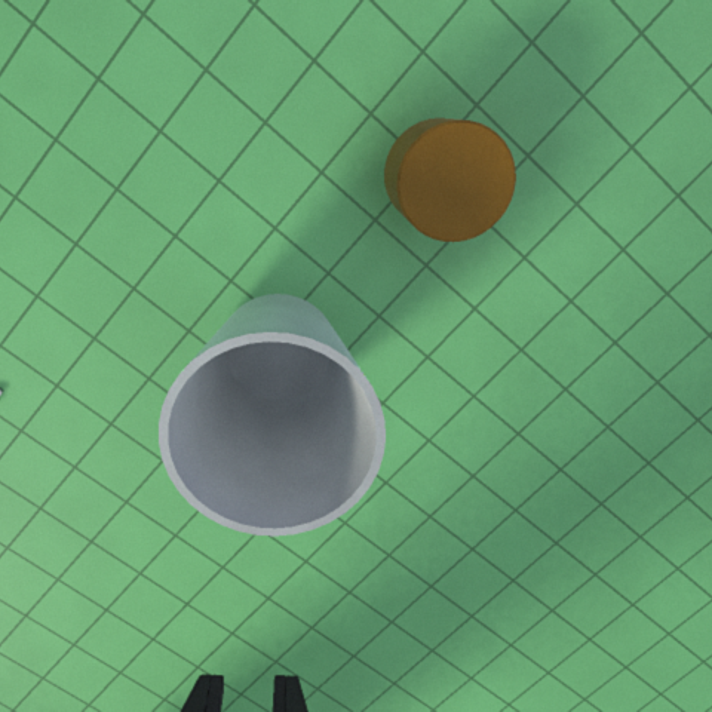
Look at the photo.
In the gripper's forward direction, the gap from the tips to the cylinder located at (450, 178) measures 5in.
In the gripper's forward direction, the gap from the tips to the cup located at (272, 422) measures 6in.
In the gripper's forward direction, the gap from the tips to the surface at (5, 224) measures 7in.
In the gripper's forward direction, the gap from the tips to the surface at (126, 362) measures 7in.
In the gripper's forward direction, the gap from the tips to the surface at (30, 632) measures 7in.
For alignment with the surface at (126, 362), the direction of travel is left.
